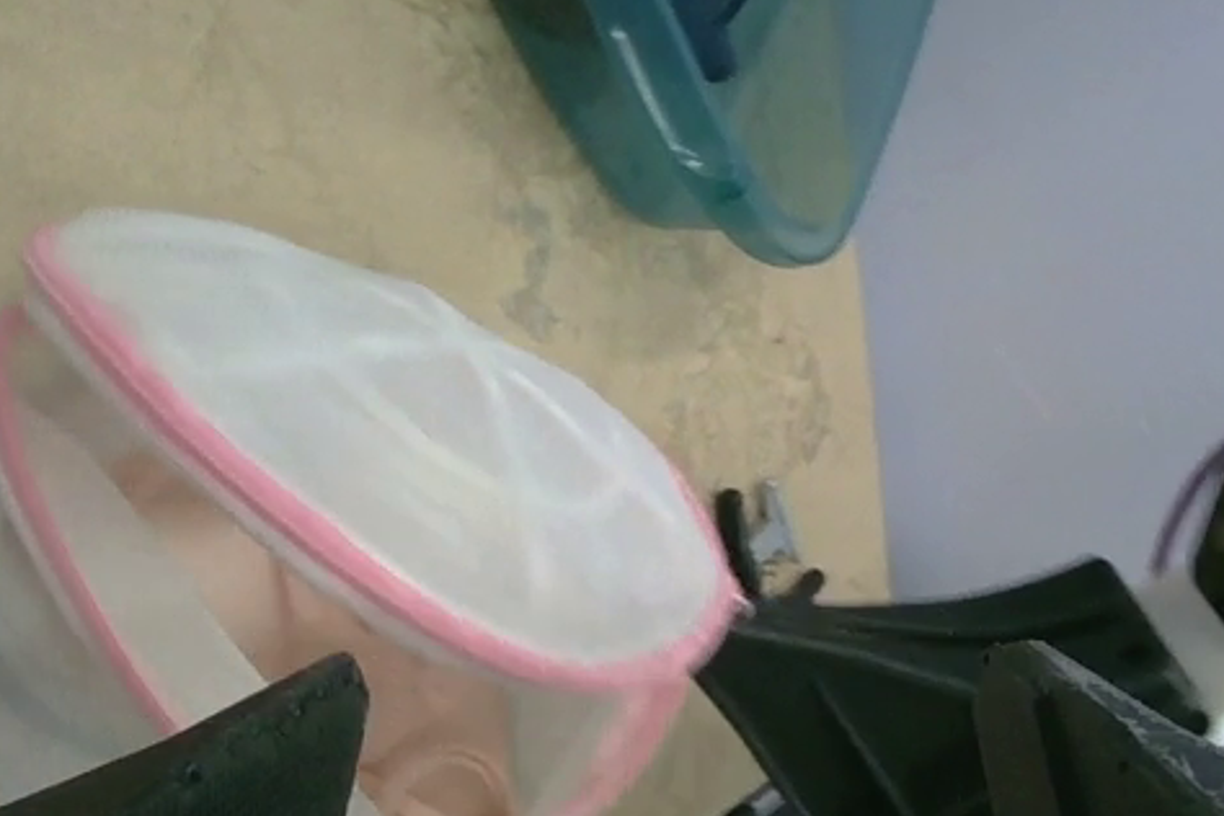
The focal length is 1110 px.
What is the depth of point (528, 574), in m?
0.205
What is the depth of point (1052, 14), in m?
0.710
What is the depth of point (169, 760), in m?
0.103
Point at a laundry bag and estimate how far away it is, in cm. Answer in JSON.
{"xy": [249, 471], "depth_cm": 17.6}
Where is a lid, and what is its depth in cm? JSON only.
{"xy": [406, 455], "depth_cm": 19.9}
